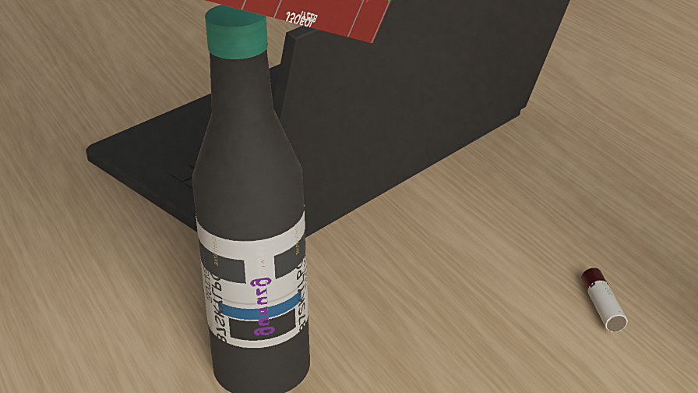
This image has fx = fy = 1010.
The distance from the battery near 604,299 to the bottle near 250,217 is twenty-six centimetres.
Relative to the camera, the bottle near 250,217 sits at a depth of fifty-three centimetres.
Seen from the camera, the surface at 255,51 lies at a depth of fifty centimetres.
